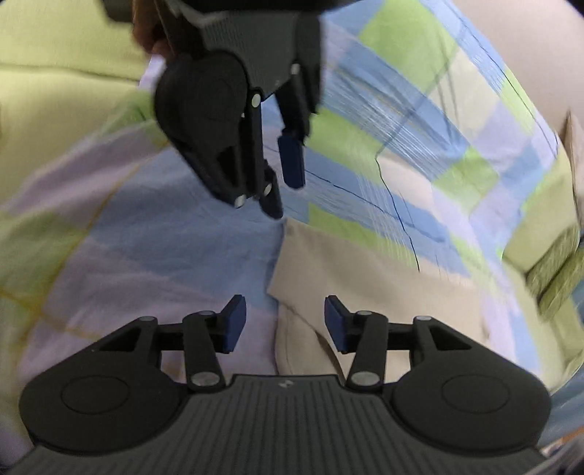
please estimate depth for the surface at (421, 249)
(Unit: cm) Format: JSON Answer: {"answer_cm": 36.4}
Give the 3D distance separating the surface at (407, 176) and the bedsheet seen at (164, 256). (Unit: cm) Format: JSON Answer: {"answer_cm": 47.1}
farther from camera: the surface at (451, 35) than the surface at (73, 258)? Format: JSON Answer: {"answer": true}
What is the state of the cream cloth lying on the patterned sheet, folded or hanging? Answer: Folded
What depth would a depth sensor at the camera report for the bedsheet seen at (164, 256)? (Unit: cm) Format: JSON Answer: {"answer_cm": 17.6}
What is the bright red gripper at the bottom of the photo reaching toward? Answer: The gripper at the bottom is black, not red, and it is reaching toward a cream cloth.
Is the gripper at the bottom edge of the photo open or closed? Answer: It is open, with a gap between its two fingers.
